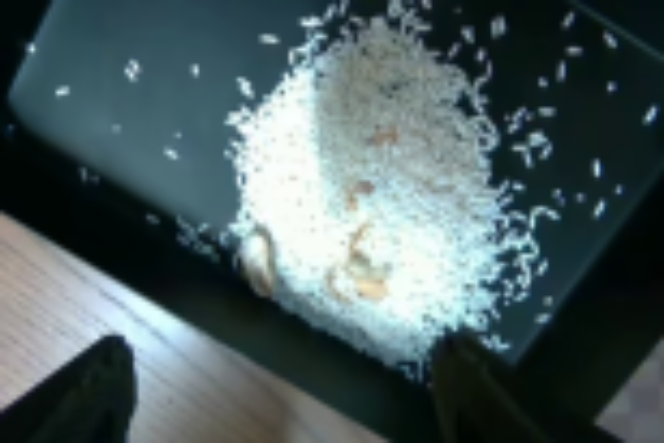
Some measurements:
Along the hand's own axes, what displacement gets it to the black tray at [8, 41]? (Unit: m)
You'd move 0.108 meters to the left, 0.034 meters up and 0.136 meters forward.
